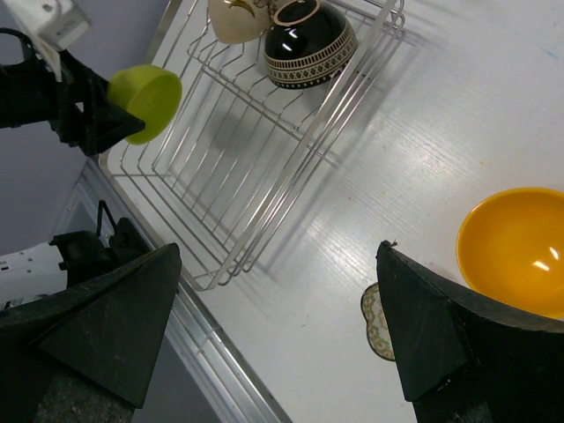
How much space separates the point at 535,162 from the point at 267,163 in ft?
1.064

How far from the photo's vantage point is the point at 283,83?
1.291 ft

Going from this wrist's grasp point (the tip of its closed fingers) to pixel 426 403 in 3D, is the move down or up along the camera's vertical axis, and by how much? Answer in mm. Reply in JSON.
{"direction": "down", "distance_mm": 35}

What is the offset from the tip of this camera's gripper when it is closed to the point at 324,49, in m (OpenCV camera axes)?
(0.043, -0.186, 0.213)

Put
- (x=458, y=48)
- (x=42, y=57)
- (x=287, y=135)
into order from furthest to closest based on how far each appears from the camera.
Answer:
(x=287, y=135), (x=458, y=48), (x=42, y=57)

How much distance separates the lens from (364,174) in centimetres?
43.1

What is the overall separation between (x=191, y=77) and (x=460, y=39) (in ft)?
1.410

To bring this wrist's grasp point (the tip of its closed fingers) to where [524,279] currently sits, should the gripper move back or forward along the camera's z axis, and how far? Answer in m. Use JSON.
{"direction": "forward", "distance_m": 0.171}

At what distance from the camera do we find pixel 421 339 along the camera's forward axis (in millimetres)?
97

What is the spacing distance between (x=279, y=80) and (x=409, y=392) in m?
0.356

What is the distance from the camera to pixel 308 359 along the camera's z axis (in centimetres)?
45.4

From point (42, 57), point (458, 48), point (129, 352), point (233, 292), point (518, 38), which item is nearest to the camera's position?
point (129, 352)

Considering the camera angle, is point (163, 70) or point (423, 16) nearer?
point (423, 16)

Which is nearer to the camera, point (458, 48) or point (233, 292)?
point (458, 48)

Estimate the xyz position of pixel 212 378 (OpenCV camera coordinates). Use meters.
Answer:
(-0.118, 0.261, 0.534)

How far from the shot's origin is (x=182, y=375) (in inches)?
22.39

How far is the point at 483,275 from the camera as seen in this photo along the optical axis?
32.4cm

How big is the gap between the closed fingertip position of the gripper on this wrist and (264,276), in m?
0.359

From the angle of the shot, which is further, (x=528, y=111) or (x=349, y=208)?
(x=349, y=208)

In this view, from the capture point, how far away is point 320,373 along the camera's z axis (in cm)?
44.4

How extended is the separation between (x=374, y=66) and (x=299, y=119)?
0.119 m

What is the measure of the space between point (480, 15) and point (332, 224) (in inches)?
11.27

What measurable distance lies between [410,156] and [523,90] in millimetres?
127

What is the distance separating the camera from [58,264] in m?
0.491

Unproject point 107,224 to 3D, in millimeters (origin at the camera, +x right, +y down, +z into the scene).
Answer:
(-371, 30, 708)

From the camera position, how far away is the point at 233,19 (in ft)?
1.378

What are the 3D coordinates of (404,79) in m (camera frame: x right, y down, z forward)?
(0.138, -0.155, 0.412)
